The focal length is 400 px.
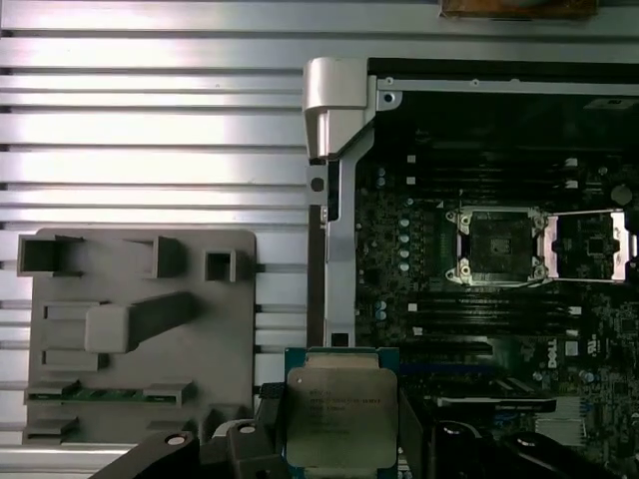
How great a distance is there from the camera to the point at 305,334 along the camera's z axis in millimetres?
389

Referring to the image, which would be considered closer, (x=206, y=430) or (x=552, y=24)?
(x=206, y=430)

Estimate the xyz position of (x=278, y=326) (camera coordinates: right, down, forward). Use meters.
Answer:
(-0.039, 0.082, 0.390)

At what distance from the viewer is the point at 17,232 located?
398 mm

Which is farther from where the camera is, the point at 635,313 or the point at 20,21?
the point at 20,21

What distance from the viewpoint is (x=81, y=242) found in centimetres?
39.0

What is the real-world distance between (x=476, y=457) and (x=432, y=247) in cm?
27.9

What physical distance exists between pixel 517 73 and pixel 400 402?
0.195 meters

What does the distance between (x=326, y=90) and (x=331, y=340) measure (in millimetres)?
142

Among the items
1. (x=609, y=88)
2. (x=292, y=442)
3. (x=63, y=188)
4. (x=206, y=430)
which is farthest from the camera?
(x=63, y=188)

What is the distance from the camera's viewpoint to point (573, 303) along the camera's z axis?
366mm

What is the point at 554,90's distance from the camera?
0.227 m

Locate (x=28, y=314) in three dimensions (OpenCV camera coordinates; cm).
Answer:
(-29.0, 7.1, 39.2)

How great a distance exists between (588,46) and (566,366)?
0.321m

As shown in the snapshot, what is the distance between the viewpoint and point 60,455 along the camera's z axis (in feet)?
1.256

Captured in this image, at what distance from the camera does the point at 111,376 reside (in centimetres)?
38.2

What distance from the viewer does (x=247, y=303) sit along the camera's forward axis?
0.386 m

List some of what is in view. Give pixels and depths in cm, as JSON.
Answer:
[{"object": "bare socket", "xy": [495, 246], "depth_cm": 37.0}, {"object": "computer case", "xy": [339, 93], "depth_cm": 22.7}, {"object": "cpu", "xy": [339, 405], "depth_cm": 15.0}]
